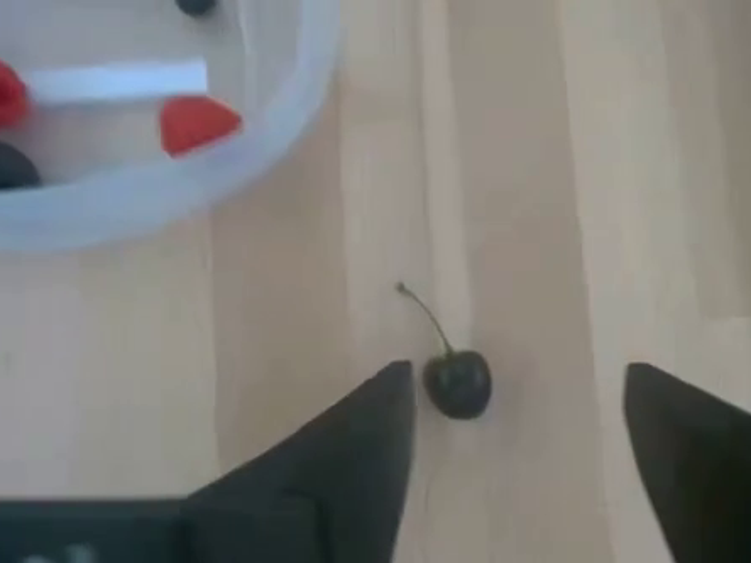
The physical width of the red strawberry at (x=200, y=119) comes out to 23 mm.
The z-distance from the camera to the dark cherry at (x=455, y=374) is 199 mm.
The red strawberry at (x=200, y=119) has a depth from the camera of 190 mm.
